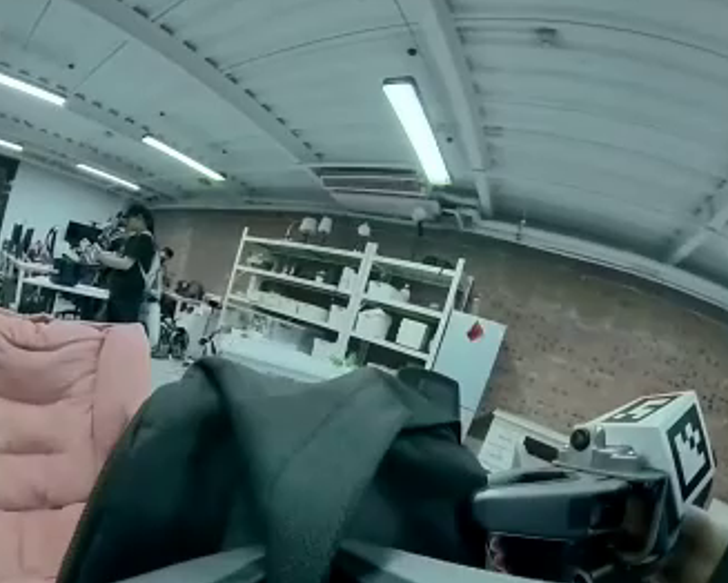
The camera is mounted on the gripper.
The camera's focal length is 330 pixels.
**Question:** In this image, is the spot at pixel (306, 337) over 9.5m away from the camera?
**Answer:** no

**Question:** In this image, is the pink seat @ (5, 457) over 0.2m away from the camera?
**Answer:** yes

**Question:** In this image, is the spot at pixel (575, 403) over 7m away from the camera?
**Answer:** no

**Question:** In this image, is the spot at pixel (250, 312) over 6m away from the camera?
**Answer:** no

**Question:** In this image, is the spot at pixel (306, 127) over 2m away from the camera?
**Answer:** yes

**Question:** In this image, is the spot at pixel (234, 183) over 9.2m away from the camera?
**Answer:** no

